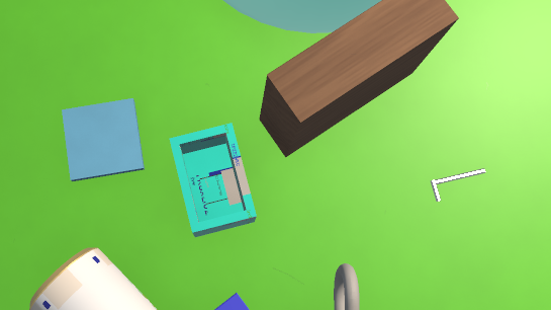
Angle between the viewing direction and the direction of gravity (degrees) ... 12
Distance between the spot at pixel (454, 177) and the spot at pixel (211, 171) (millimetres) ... 197
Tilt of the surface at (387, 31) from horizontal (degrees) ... 0
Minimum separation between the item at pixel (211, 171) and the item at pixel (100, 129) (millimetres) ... 26
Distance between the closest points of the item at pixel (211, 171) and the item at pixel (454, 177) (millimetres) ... 147
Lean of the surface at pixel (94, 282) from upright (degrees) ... 57
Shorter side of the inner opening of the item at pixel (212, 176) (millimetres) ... 37
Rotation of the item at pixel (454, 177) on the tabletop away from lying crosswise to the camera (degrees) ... 14
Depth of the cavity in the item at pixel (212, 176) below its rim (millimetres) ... 39
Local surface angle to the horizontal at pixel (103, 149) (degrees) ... 0
